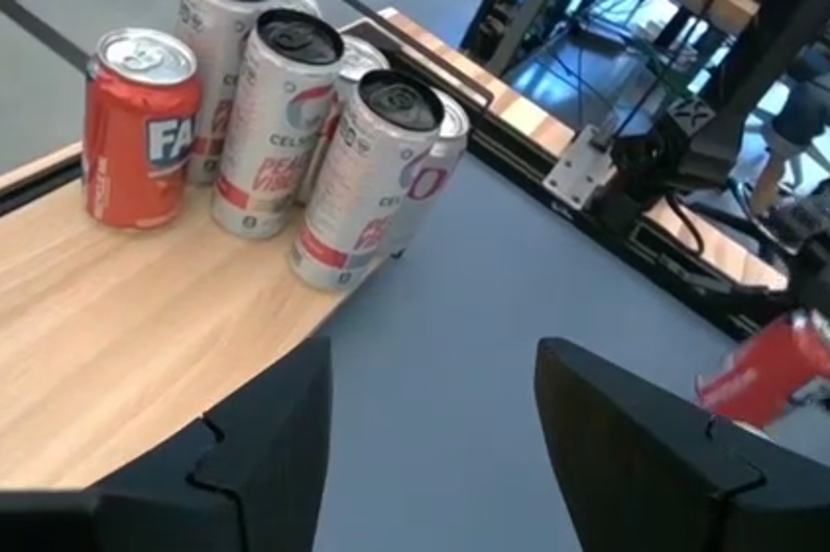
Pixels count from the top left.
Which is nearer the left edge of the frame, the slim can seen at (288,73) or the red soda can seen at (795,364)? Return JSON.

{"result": "the slim can"}

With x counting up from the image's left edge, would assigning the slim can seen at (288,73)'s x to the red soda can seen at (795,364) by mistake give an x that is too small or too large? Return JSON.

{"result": "too small"}

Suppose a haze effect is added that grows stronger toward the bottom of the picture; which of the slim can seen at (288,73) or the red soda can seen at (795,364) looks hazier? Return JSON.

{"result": "the red soda can"}

